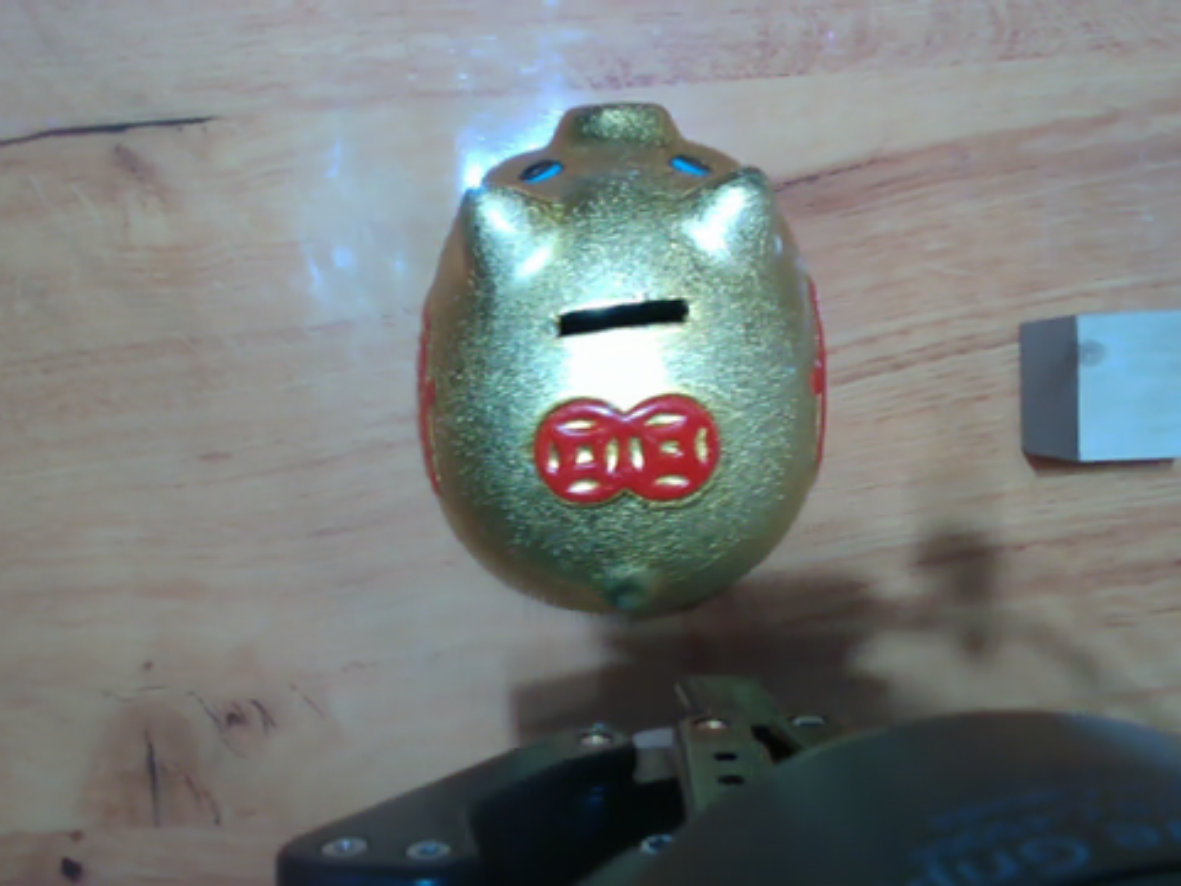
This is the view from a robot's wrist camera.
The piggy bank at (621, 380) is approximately 4.7 in in width.
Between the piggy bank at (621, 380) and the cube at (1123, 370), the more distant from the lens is the cube.
